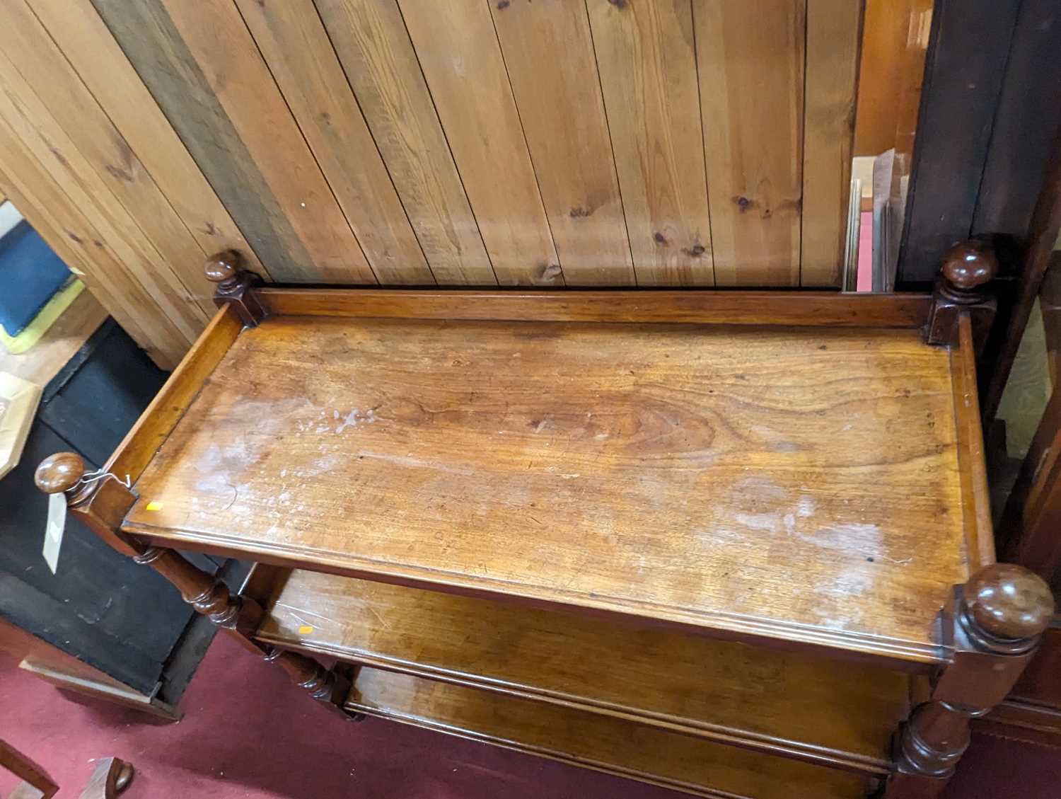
The distance of the lower shelf at [595, 664] from the wooden table top at [589, 469] is about 0.37 m.
The real width of the turned wooden finial at [963, 294] is roughly 0.07 m.
The span of the wooden table top at [589, 469] along its longest direction is 0.92 m.
